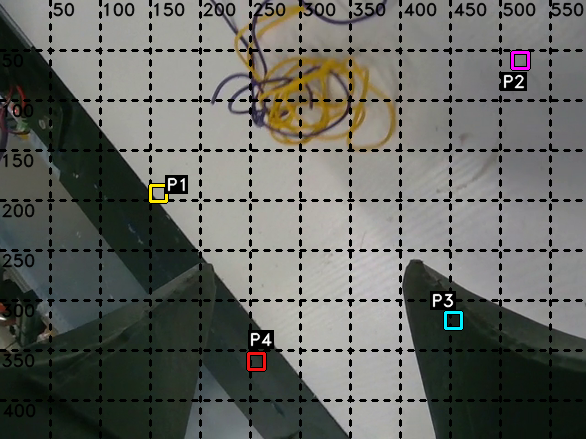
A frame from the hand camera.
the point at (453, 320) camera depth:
9.6 cm.
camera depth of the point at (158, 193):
34.9 cm.
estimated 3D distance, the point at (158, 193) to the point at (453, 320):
30.2 cm.
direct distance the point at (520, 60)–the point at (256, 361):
32.0 cm.
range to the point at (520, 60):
15.4 cm.
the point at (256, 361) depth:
37.2 cm.
